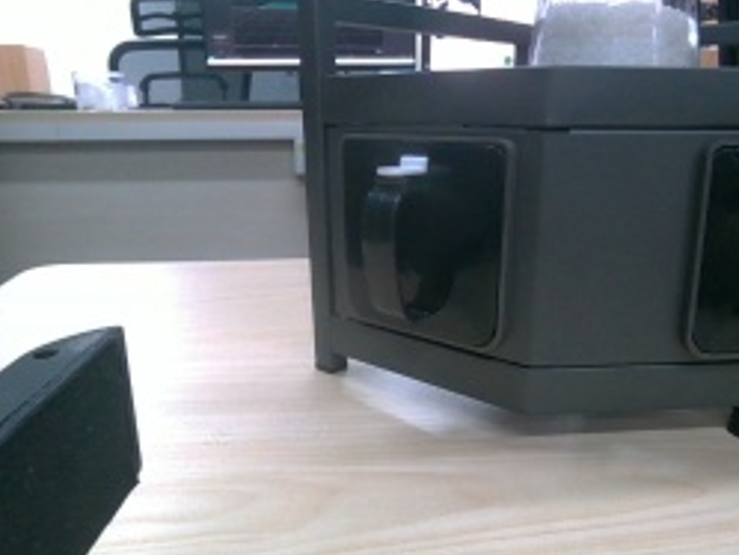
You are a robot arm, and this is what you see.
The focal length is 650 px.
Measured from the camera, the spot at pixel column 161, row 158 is 159.9 centimeters away.
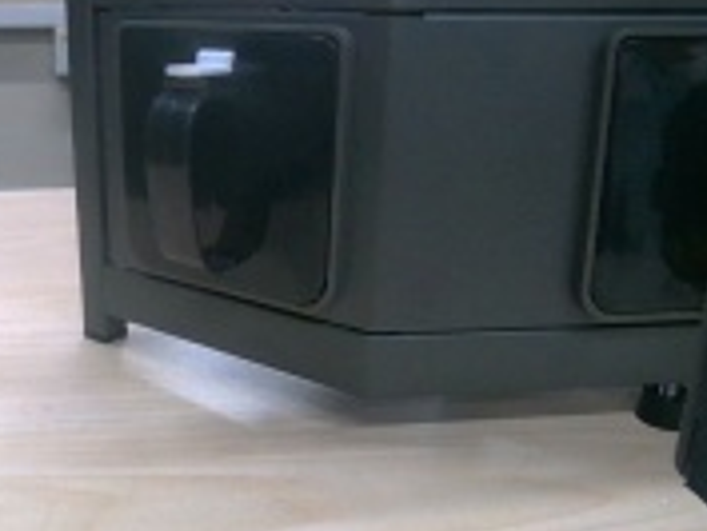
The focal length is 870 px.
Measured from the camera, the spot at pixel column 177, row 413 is 27.4 centimeters away.
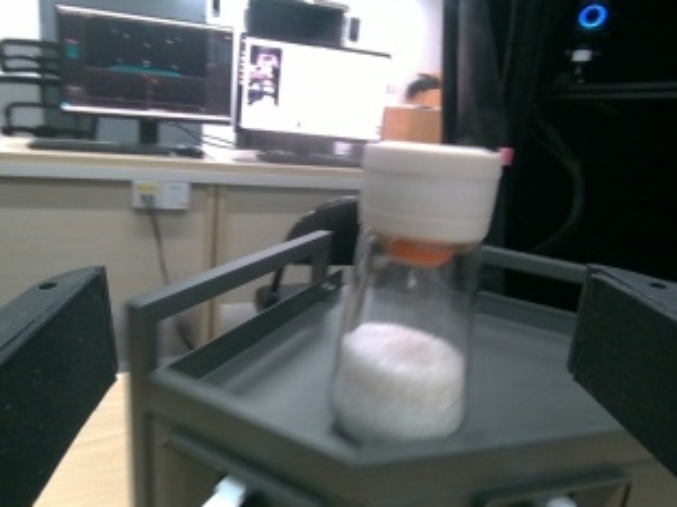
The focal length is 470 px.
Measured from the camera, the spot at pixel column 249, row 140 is 195.8 centimeters away.
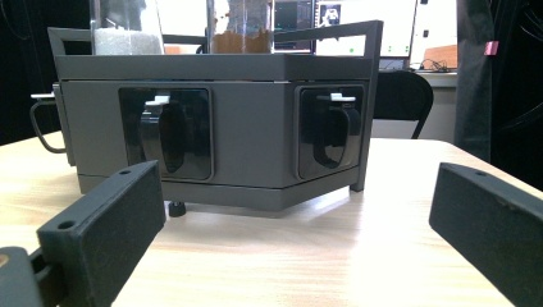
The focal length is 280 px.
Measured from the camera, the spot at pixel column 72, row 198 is 29.7 centimeters away.
